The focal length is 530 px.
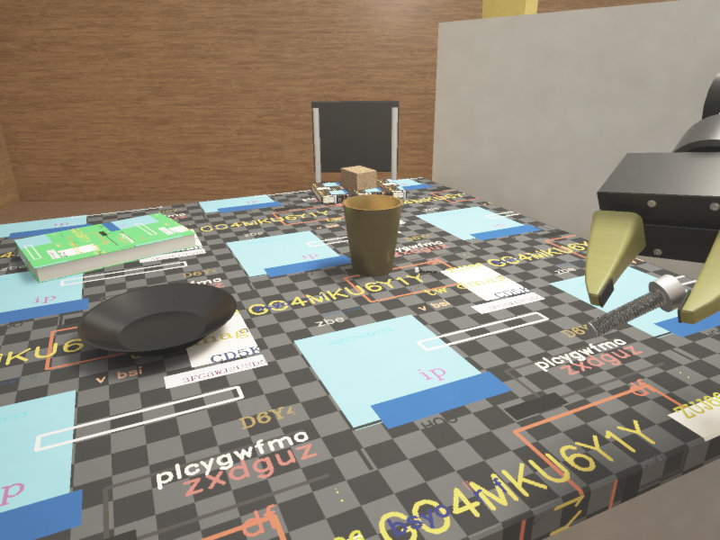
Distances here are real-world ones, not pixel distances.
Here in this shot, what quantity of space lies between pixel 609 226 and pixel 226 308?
1.278 feet

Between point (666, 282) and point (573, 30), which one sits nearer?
point (666, 282)

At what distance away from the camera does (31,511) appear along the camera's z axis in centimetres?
34.4

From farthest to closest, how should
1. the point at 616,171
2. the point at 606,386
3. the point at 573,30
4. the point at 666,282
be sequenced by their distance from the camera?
1. the point at 573,30
2. the point at 606,386
3. the point at 616,171
4. the point at 666,282

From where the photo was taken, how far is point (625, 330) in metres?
0.559

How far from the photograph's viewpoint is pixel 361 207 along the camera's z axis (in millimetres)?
723

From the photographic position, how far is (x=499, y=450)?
39.3cm

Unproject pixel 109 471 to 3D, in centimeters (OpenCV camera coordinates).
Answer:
(-17.7, 14.2, 37.7)

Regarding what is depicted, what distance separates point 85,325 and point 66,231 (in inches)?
13.95

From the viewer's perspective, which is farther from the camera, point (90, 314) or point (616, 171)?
point (90, 314)

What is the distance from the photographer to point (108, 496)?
356 millimetres

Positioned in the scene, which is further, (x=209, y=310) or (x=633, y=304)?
(x=209, y=310)

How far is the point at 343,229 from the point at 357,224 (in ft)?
0.715

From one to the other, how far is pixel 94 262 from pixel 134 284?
0.091 metres

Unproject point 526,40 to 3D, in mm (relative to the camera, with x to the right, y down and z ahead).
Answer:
(289, -397, 925)

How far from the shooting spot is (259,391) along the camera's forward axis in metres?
0.465

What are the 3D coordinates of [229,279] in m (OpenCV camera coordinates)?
(-0.169, 0.012, 0.695)

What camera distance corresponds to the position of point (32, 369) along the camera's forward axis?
1.640 ft

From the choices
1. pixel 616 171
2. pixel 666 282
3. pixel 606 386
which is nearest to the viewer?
pixel 666 282

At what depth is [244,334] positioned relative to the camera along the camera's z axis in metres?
0.559

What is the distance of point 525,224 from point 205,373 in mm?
615

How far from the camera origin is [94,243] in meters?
0.768

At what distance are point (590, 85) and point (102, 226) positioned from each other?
0.792m
